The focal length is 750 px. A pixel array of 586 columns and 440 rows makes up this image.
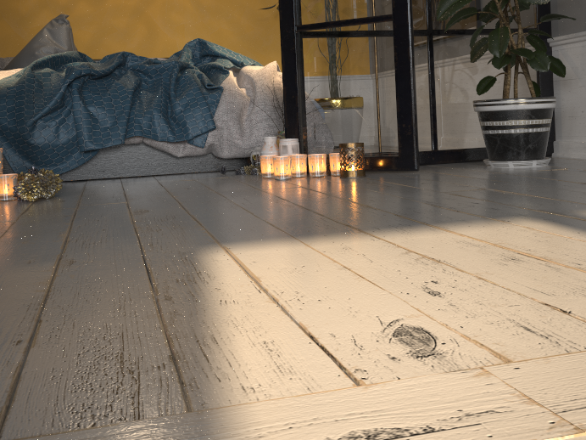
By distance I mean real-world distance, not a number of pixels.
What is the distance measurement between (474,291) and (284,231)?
28.3 inches

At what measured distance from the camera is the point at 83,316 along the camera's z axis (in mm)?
1048

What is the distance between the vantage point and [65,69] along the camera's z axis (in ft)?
12.5

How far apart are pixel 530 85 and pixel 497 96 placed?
18.2 inches

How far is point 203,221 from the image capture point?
1970mm

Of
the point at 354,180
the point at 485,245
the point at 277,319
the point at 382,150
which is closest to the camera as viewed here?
the point at 277,319

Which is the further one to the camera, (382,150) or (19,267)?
(382,150)

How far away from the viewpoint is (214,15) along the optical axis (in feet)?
19.3

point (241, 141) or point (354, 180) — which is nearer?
point (354, 180)

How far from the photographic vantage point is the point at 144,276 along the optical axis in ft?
4.25

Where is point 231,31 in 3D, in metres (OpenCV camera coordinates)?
(-0.49, -1.51, 5.92)

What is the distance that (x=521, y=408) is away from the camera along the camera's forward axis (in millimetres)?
642

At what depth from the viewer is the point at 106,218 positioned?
213 cm

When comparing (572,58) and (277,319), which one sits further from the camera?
(572,58)

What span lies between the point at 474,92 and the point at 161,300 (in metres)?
2.82

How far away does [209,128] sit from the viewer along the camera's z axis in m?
3.62

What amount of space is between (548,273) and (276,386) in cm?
58

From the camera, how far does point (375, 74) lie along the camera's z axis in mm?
3154

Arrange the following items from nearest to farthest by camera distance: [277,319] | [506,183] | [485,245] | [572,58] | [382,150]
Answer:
[277,319]
[485,245]
[506,183]
[382,150]
[572,58]

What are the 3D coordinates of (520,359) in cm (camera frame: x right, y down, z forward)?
(23, 14, 77)

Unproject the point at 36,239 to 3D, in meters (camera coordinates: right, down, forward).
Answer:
(-0.59, 0.04, 1.78)

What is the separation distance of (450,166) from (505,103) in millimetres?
436

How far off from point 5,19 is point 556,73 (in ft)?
13.4
